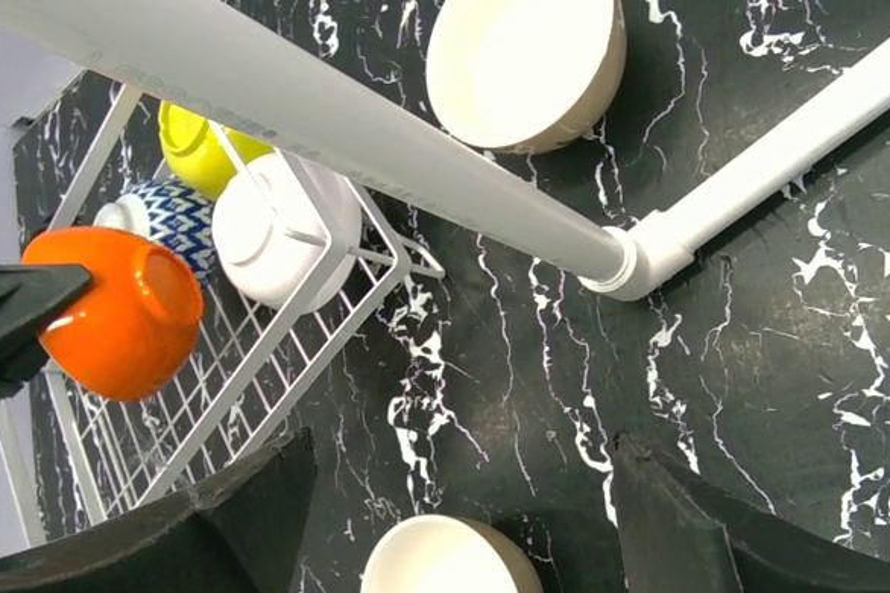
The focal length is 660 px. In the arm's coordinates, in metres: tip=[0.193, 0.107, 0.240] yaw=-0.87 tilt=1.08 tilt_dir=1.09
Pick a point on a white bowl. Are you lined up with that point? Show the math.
White bowl: at (526, 60)
Where the gripper would land if lowered straight down: (731, 433)
Error right in the image: about -0.086 m
Error up in the image: about 0.202 m
Image right, in the arm's axes = (cos(yaw), sin(yaw)) = (cos(-0.87), sin(-0.87)) = (0.645, -0.764)
Image up, in the arm's axes = (-sin(yaw), cos(yaw)) = (0.764, 0.645)
Move = error right * image right + error up * image up = -0.086 * (0.645, -0.764) + 0.202 * (0.764, 0.645) = (0.099, 0.196) m
Goal = tip + move = (0.193, 0.107) + (0.099, 0.196) = (0.292, 0.303) m
Length of the move = sqrt(0.099^2 + 0.196^2) = 0.220 m
Lined up (within 0.02 m)? 0.220 >= 0.02, so no
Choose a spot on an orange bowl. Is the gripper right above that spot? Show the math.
Orange bowl: at (119, 341)
Where the gripper would land if lowered straight down: (731, 433)
Error right in the image: about -0.301 m
Error up in the image: about 0.055 m
Image right, in the arm's axes = (cos(yaw), sin(yaw)) = (cos(-0.87), sin(-0.87)) = (0.645, -0.764)
Image up, in the arm's axes = (-sin(yaw), cos(yaw)) = (0.764, 0.645)
Move = error right * image right + error up * image up = -0.301 * (0.645, -0.764) + 0.055 * (0.764, 0.645) = (-0.152, 0.265) m
Goal = tip + move = (0.193, 0.107) + (-0.152, 0.265) = (0.041, 0.372) m
Length of the move = sqrt((-0.152)^2 + 0.265^2) = 0.305 m
Lined up (within 0.02 m)? 0.305 >= 0.02, so no
